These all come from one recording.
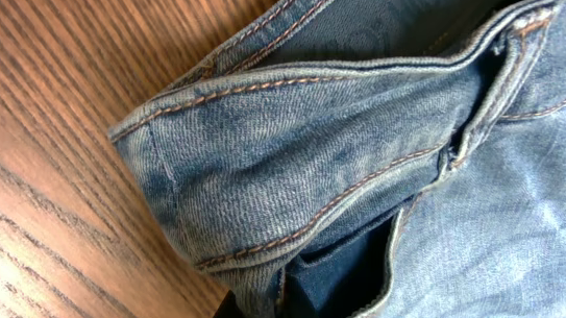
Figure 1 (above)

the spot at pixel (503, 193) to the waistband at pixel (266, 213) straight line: 5.5 inches
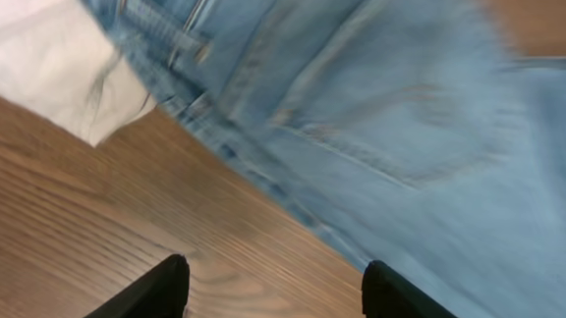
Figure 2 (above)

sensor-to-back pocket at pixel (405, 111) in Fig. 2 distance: 10.5 inches
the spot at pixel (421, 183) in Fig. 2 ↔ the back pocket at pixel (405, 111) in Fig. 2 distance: 2.5 inches
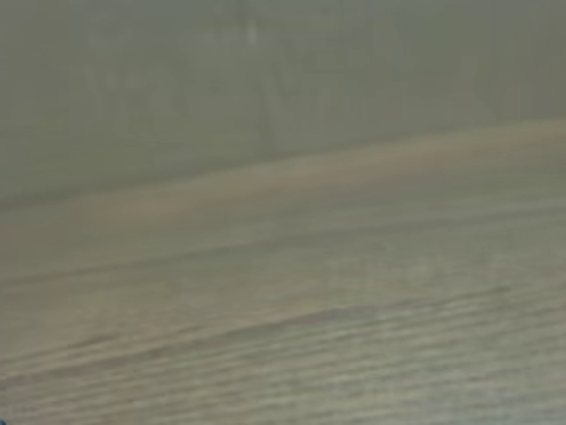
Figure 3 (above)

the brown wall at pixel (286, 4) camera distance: 22.4 inches
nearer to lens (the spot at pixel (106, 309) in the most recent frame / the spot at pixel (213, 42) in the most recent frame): the spot at pixel (106, 309) in the most recent frame
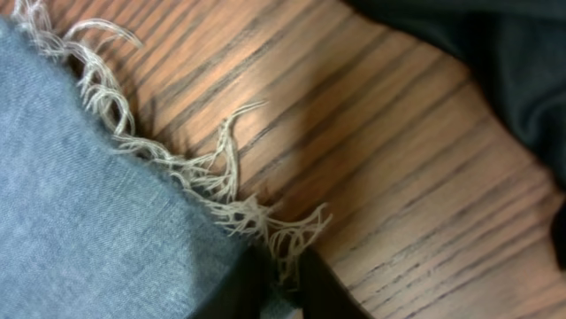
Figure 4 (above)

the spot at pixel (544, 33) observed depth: 2.5 inches
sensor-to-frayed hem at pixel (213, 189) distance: 3.6 inches
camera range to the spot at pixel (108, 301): 4.0 inches
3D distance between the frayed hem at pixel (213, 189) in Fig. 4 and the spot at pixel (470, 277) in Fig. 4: 3.5 inches
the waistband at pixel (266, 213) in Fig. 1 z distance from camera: 3.5 inches
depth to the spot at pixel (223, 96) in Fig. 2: 10.0 inches
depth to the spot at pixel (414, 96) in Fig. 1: 5.1 inches
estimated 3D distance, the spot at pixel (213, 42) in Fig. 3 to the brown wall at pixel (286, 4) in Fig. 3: 3.0 inches
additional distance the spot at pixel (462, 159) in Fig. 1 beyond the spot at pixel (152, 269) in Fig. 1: 1.4 inches
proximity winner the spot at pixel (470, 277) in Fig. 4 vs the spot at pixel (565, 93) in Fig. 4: the spot at pixel (565, 93) in Fig. 4
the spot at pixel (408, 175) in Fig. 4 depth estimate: 3.5 inches
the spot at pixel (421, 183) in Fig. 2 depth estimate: 10.8 inches
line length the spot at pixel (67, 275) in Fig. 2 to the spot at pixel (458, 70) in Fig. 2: 14.5 inches
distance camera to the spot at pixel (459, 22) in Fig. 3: 22.0 inches
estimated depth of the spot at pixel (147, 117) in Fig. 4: 3.6 inches
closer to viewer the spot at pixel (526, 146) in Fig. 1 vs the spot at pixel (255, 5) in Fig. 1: the spot at pixel (255, 5) in Fig. 1
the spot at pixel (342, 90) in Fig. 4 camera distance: 3.3 inches
